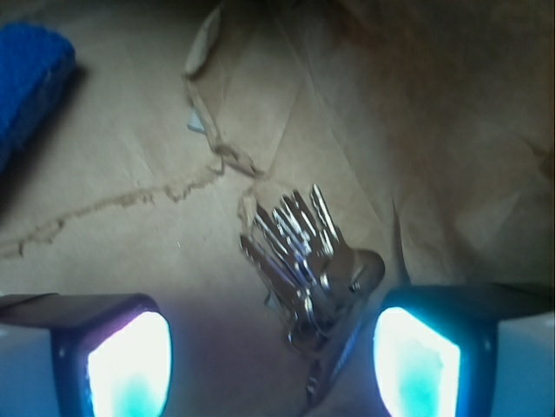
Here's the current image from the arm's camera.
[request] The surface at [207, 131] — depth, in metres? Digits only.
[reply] 0.113
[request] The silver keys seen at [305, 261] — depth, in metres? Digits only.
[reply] 0.117
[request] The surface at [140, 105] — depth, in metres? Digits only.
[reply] 0.109
